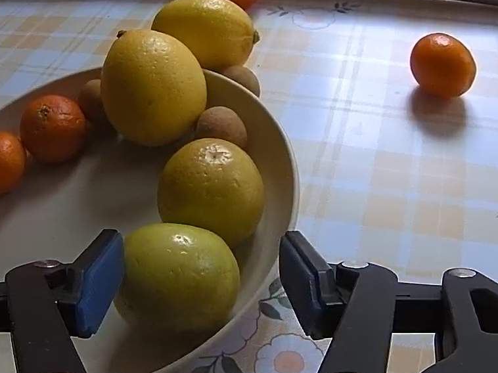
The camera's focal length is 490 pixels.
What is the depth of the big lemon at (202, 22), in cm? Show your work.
Actual size: about 5.6 cm
Edges: (173, 0), (248, 57)
Size in the image = sqrt((248 - 173)^2 + (57 - 0)^2) = 94 px
Depth = focal length * actual size / size in the image = 490 * 5.6 / 94 = 29.2 cm
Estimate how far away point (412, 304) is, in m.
0.084
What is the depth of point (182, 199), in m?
0.196
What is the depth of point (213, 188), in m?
0.194
